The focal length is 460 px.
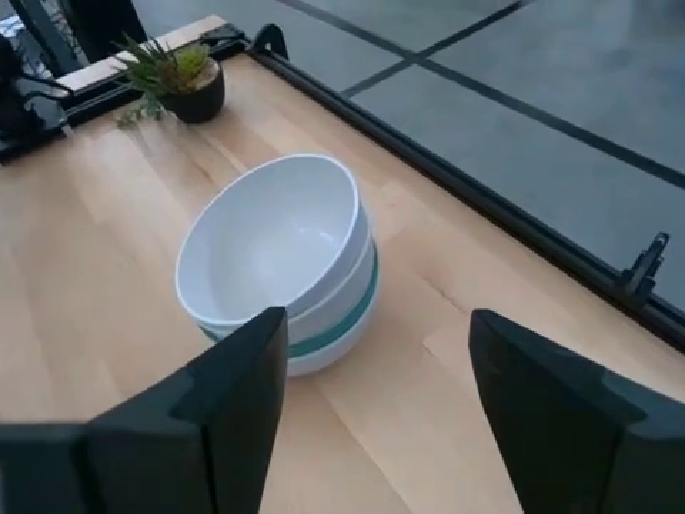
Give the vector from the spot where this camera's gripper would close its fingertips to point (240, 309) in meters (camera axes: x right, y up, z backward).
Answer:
(-0.089, -0.022, -0.249)

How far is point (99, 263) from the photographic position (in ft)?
1.670

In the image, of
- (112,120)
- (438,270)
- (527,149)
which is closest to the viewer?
(438,270)

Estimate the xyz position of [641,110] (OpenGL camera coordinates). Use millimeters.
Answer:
(1303, 638, -1987)

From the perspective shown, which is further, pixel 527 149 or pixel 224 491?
pixel 527 149

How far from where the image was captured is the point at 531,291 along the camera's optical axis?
0.415 meters

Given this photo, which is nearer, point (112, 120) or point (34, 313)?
point (34, 313)

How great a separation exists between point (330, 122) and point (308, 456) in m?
0.435

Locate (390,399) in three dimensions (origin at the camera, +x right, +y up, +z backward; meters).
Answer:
(0.038, -0.114, -0.369)

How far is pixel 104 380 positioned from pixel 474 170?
5.560 feet

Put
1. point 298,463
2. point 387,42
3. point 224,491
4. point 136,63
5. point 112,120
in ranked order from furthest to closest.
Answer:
point 387,42, point 112,120, point 136,63, point 298,463, point 224,491

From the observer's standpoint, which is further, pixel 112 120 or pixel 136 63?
pixel 112 120

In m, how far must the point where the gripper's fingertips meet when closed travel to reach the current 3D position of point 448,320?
0.312

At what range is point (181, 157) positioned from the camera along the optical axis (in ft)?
2.027

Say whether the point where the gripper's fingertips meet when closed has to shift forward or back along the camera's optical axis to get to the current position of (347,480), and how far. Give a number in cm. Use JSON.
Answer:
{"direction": "forward", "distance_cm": 22.4}

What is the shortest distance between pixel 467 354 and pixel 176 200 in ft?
1.267

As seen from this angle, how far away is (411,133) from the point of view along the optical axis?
2070mm

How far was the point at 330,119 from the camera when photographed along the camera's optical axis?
2.070ft

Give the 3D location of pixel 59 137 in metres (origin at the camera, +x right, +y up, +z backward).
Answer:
(-0.431, 0.182, -0.692)

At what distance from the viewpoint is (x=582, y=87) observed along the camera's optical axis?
214.6 cm

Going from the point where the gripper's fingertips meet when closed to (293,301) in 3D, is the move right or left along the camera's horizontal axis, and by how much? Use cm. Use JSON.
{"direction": "left", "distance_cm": 4.0}

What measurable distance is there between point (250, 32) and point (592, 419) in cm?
86.6

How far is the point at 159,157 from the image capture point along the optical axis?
2.051ft

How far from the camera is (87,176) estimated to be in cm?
62.0

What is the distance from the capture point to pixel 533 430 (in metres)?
0.081

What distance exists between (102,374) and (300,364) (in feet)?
0.684

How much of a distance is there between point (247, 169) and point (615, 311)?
432mm
